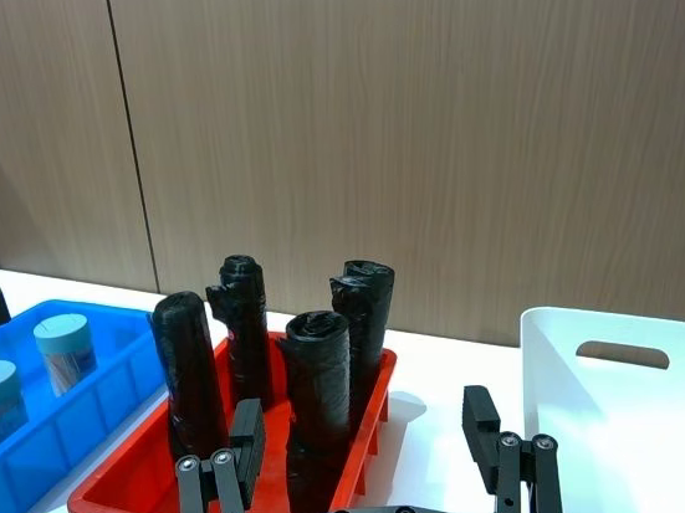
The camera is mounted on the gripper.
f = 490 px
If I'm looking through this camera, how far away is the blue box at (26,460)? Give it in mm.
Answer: 386
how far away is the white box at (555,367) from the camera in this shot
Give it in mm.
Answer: 468
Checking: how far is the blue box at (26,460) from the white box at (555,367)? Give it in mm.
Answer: 464
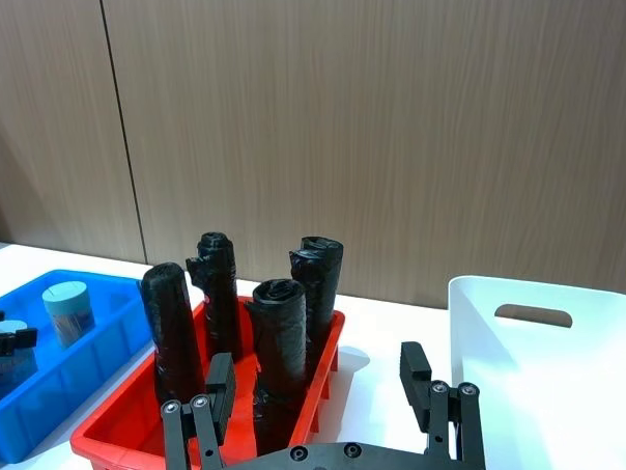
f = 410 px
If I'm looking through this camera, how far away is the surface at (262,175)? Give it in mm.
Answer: 626
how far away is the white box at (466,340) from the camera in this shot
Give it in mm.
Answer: 484
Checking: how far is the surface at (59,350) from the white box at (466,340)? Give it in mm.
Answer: 514
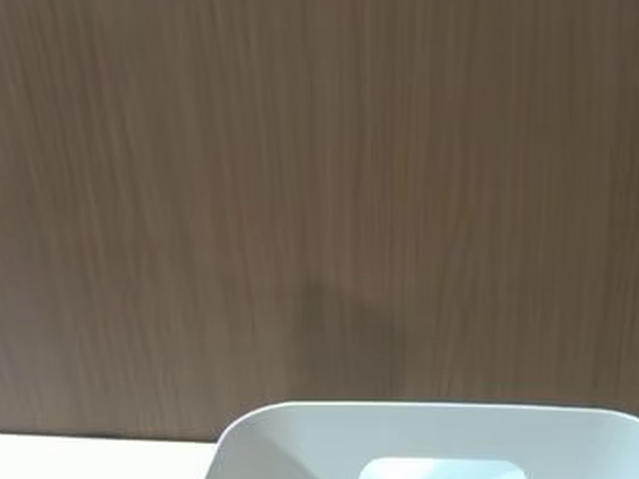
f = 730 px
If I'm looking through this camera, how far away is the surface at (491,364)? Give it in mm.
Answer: 439
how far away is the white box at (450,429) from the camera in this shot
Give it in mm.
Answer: 322
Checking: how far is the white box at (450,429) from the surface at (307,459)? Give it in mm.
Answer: 68
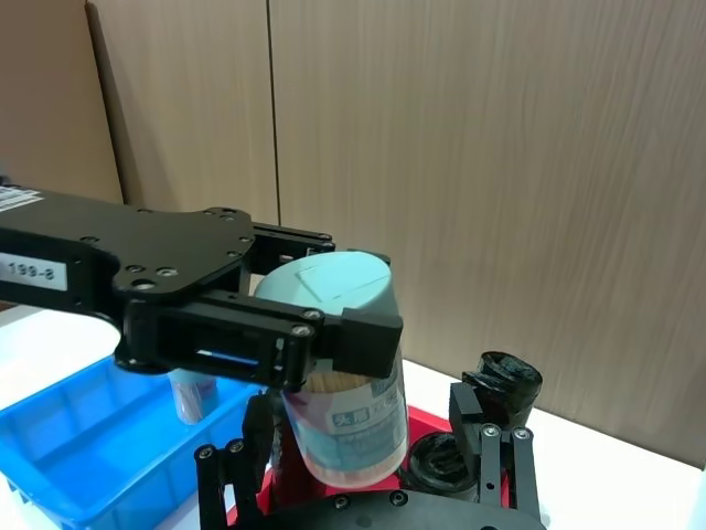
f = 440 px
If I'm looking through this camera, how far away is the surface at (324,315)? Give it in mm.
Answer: 126
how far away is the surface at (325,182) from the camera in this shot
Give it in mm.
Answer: 592
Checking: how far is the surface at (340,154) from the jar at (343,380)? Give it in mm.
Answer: 458
